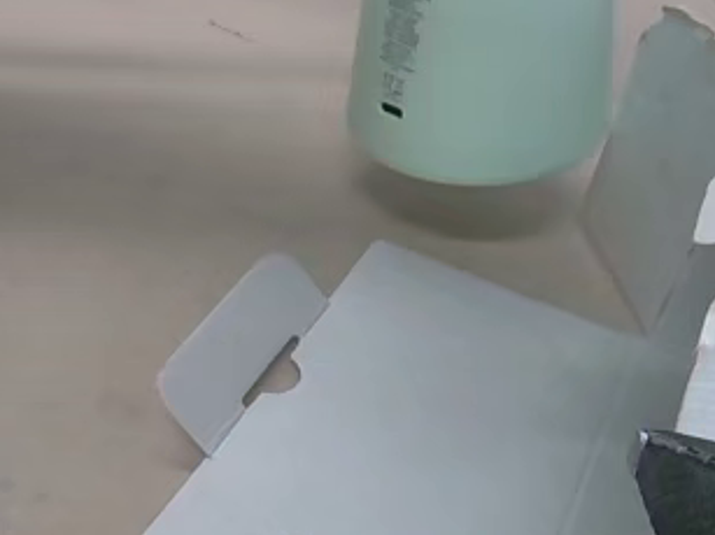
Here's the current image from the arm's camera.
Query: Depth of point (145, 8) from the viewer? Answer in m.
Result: approximately 0.416 m
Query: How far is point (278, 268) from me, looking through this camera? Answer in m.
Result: approximately 0.283 m
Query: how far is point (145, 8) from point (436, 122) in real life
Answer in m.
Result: approximately 0.197 m
